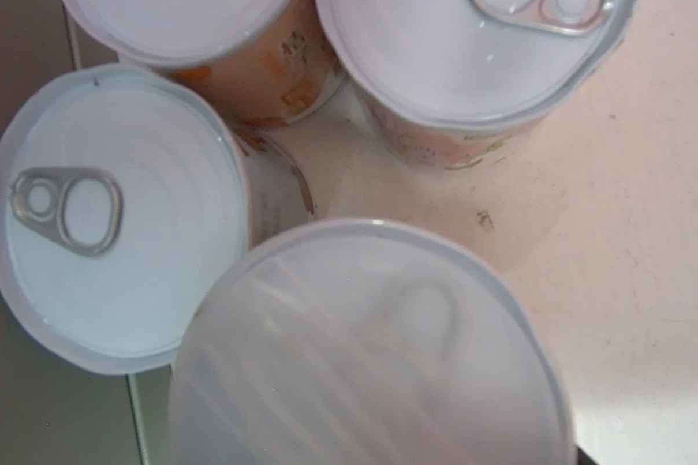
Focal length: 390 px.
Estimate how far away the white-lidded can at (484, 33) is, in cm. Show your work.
Real span ≈ 6.8 cm
Edge pixels: (327, 33), (624, 33)
Span in the image = 624 − 327 = 297 px
Distance from the camera = focal length × real span ÷ span in the image = 390 × 6.8 ÷ 297 = 8.9 cm
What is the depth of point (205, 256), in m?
0.10
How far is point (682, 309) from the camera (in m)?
0.14
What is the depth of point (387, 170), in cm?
15.3
